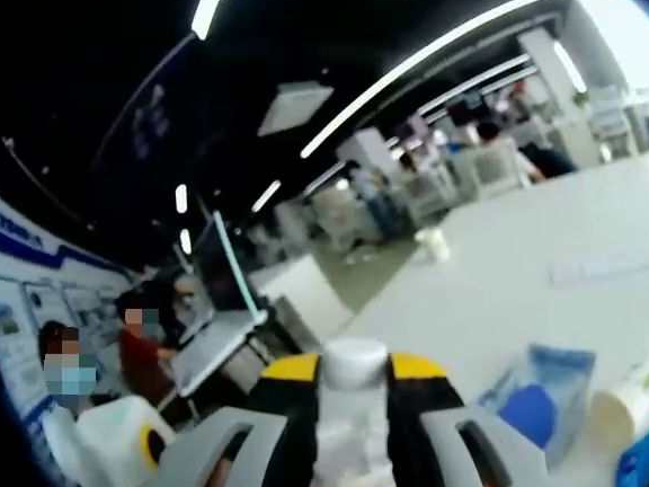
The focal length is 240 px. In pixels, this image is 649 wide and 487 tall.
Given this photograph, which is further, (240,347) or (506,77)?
(506,77)

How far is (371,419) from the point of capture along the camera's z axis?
26.4 centimetres

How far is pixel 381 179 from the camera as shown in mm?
3399

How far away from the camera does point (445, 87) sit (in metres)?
3.47

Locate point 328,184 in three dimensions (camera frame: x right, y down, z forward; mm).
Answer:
(65, -1135, 4522)

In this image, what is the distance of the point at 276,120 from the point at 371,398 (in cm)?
329.5

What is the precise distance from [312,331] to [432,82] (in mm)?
4733

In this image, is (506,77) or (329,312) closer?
(329,312)

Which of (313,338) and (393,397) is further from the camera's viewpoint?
(313,338)

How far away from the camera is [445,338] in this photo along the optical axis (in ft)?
1.09

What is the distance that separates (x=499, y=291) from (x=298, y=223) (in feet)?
14.10

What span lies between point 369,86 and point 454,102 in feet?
5.04

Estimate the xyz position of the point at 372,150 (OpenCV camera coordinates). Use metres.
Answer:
(0.801, -1.619, 3.889)

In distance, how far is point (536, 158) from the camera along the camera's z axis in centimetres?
142.9

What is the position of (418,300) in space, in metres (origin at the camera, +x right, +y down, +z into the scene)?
(0.206, 0.126, 0.490)

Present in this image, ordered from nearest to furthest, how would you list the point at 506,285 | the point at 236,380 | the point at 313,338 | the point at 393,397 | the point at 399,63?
the point at 393,397, the point at 506,285, the point at 236,380, the point at 313,338, the point at 399,63

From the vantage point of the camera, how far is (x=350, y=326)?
561 millimetres

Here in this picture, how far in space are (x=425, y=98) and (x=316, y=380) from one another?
5.06 metres

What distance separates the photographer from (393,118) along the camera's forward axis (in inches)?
163.09

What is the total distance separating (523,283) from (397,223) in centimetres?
323.6

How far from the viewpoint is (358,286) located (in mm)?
2755

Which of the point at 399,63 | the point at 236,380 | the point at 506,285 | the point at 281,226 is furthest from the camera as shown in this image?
the point at 281,226

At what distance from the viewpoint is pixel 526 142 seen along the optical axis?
68.17 inches
